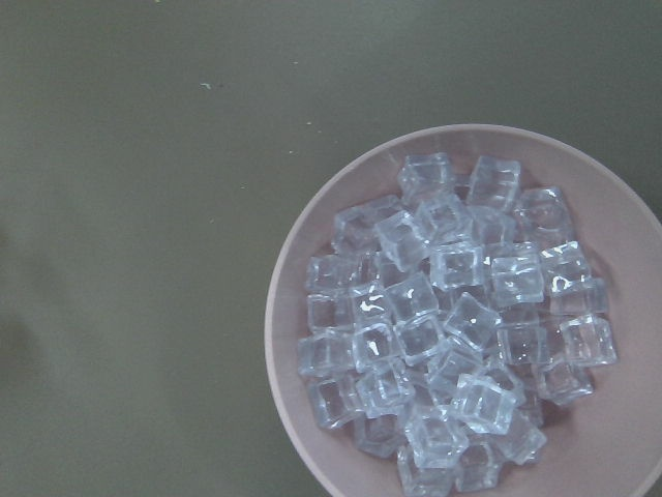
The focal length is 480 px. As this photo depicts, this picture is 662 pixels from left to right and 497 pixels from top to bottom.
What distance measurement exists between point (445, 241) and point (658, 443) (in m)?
0.137

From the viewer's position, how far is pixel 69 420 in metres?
0.322

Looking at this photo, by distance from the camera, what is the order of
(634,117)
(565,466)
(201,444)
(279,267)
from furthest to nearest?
(634,117) → (201,444) → (565,466) → (279,267)

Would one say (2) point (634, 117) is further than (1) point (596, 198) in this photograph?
Yes

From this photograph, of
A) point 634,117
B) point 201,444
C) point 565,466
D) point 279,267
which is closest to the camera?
point 279,267

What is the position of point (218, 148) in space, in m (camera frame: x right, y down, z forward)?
(-0.082, -0.075, 0.350)

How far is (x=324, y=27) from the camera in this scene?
1.187 feet

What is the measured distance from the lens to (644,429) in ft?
0.766

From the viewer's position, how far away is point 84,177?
1.155 feet

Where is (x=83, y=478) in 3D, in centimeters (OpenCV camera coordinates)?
(-16.3, 14.9, 31.4)

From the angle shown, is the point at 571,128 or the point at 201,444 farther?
the point at 571,128

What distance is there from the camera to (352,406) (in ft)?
0.840

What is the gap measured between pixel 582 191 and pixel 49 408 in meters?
0.357

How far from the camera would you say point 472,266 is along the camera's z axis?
259mm

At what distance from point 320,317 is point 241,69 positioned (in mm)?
206

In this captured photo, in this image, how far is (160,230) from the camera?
34.2cm

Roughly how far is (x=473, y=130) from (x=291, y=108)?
6.15 inches

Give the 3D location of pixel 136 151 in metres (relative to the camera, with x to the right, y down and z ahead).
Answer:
(-0.143, -0.073, 0.353)

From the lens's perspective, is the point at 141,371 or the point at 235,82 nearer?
the point at 141,371

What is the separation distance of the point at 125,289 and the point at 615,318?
308 mm

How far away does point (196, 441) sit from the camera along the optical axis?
31.5 cm

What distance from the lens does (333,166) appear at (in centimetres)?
34.2
